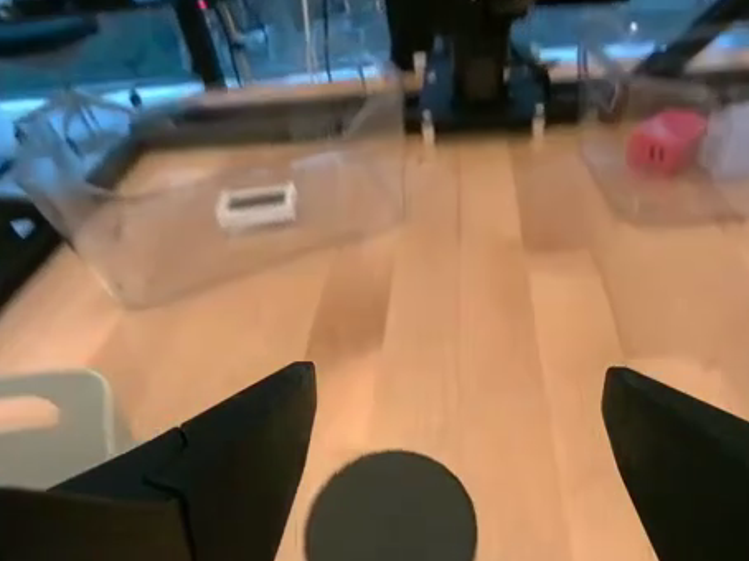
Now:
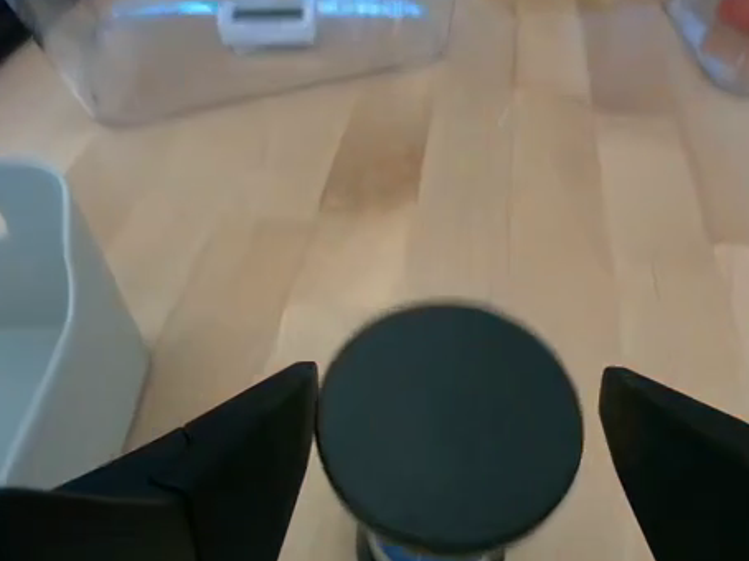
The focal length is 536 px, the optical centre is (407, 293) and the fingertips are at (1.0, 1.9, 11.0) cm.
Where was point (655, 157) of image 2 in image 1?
[577, 287]
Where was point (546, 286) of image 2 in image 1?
[491, 407]
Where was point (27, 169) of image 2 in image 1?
[78, 375]
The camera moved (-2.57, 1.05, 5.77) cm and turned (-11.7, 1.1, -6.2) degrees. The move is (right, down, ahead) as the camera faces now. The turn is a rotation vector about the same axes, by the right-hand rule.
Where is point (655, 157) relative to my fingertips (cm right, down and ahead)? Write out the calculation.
In image 1: (577, 287)
Lens distortion: small
Corrected for the turn = (577, 287) rotated by (11.7, -1.1, 6.2) degrees = (575, 195)
Shift in x = 575 − 655 = -80 px
Pixels from centre = 575 − 407 = 168 px
Depth = (focal length × move right − pixels from centre × move ahead) ÷ shift = (536 × (-2.57) − 168 × 5.77) ÷ (-80) = (-1377.52 − 969.36) ÷ (-80) = -2346.88 ÷ (-80) = 29.3 cm
Right of the camera = (x − centre x) × depth ÷ focal length = (655 − 407) × 29.3 ÷ 536 = 13.6 cm
Down from the camera = (y − centre y) × depth ÷ focal length = (157 − 293) × 29.3 ÷ 536 = -7.4 cm
Offset = (right, down, depth) − fingertips = (13.6, -7.4, 29.3) − (1.0, 1.9, 11.0) = (12.6, -9.3, 18.3) cm
Between the fingers? no
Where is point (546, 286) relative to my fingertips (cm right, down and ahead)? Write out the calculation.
In image 1: (491, 407)
Lens distortion: small
Corrected for the turn = (491, 407) rotated by (11.7, -1.1, 6.2) degrees = (472, 304)
Shift in x = 472 − 546 = -74 px
Pixels from centre = 472 − 407 = 65 px
Depth = (focal length × move right − pixels from centre × move ahead) ÷ shift = (536 × (-2.57) − 65 × 5.77) ÷ (-74) = (-1377.52 − 375.05) ÷ (-74) = -1752.57 ÷ (-74) = 23.7 cm
Right of the camera = (x − centre x) × depth ÷ focal length = (546 − 407) × 23.7 ÷ 536 = 6.1 cm
Down from the camera = (y − centre y) × depth ÷ focal length = (286 − 293) × 23.7 ÷ 536 = -0.3 cm
Offset = (right, down, depth) − fingertips = (6.1, -0.3, 23.7) − (1.0, 1.9, 11.0) = (5.1, -2.2, 12.7) cm
Between the fingers? no
